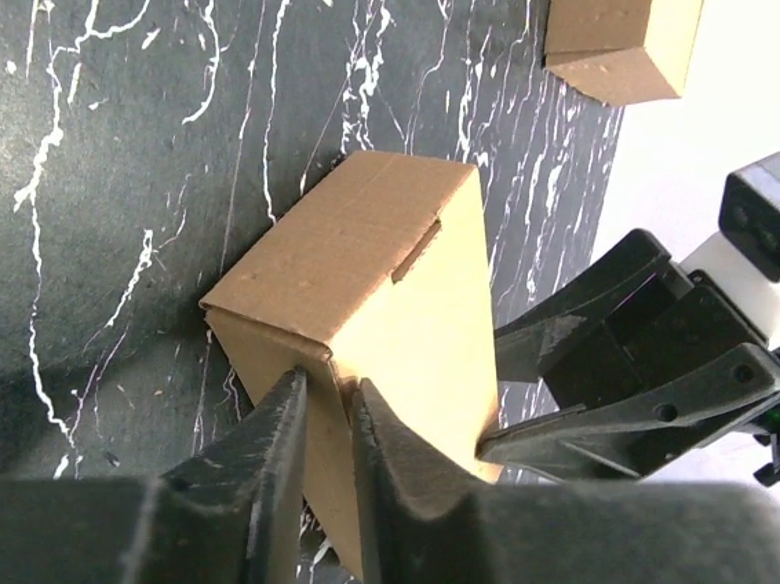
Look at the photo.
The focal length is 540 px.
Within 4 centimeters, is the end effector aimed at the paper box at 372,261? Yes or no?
yes
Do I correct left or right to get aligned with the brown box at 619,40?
right
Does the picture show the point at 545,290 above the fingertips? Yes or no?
yes
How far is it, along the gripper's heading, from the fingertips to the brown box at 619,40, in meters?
0.266 meters
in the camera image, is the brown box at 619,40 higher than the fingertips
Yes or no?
yes
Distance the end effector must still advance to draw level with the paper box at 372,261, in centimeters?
3.0 centimeters
